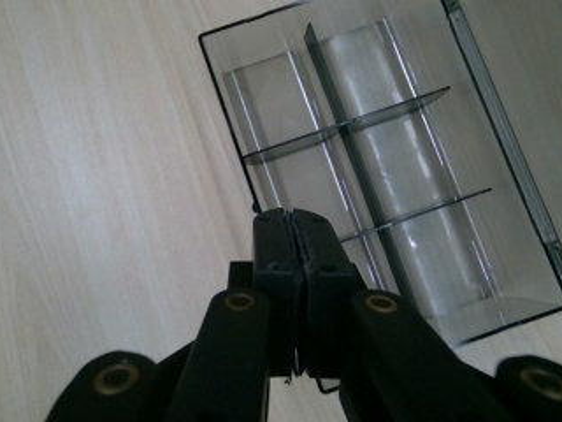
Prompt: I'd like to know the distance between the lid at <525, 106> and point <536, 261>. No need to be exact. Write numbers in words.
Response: Four inches

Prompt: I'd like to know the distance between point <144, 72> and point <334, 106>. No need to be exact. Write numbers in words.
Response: Five inches

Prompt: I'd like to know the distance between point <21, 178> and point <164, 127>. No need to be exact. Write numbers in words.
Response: Four inches

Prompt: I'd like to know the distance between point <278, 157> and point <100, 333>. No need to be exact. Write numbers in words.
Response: Six inches

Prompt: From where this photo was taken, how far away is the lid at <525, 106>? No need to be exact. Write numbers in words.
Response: Ten inches

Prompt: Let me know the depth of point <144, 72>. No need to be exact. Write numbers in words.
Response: Nine inches

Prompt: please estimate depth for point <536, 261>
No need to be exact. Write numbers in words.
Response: Nine inches

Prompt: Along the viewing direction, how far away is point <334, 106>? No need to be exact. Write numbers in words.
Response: Nine inches

